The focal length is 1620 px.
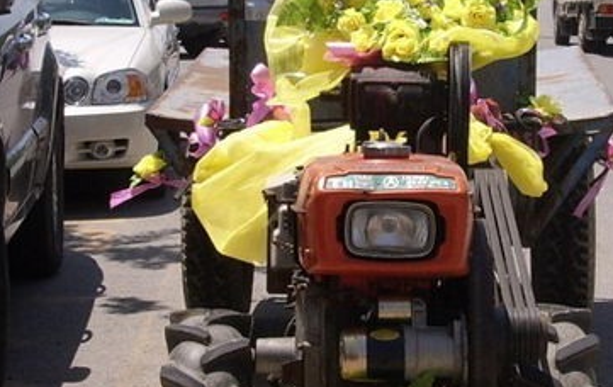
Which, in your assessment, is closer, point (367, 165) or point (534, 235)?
point (367, 165)

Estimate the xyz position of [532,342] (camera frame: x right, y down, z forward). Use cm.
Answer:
(58, 38, 417)

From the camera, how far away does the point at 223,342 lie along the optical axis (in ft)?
15.0

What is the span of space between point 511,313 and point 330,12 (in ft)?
5.28

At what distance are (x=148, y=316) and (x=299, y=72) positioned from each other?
2.25 meters

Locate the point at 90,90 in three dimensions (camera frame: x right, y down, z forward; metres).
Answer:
(-1.33, -0.63, 10.01)

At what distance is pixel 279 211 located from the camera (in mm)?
4292

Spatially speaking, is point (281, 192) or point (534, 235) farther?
point (534, 235)

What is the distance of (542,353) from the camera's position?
4.26 meters

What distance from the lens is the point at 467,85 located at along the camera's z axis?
166 inches

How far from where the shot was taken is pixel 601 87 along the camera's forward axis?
6790mm

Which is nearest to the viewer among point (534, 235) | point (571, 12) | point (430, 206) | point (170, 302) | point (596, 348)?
point (430, 206)

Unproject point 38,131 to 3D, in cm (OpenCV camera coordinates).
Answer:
(-121, -28, 735)

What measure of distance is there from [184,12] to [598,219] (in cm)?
289

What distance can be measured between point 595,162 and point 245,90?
1355mm

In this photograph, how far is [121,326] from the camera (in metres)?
7.19

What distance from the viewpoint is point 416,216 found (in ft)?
12.4

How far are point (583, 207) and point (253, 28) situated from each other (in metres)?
1.50

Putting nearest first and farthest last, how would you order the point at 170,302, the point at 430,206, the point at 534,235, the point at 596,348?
the point at 430,206, the point at 596,348, the point at 534,235, the point at 170,302

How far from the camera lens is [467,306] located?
153 inches

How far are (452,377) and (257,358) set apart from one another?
660 mm

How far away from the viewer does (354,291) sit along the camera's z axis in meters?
3.94

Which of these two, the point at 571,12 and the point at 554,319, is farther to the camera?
the point at 571,12
